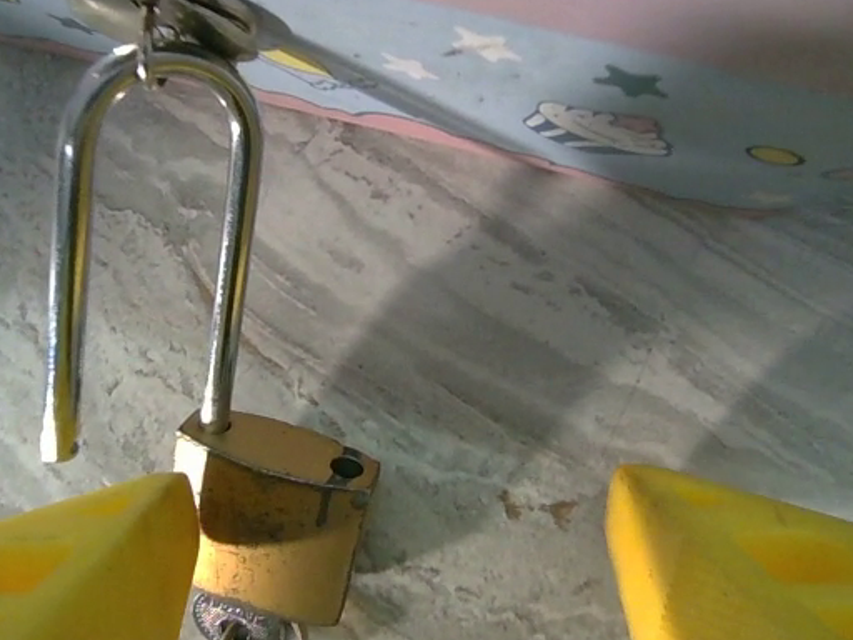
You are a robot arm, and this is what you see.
Prompt: Hit the key @ (237, 625) sideways toward the nearest side edge of the frame. Which way is that, left or right?
Response: Left.

Prompt: In pixel coordinates with the origin at the top-left and y increasing downward, which has the smaller y value: the key @ (237, 625) or the padlock @ (274, 514)?
Response: The padlock.

Prompt: Sorting detections by x descending, would the pastel tin box @ (562, 89) come before or after an object sitting exactly at the image centre?
Response: Before.

Prompt: If pixel rows were numbered from the bottom of the photo upward, which of the padlock @ (274, 514) or the key @ (237, 625) would sit on a higher-numbered row?
Response: The padlock.

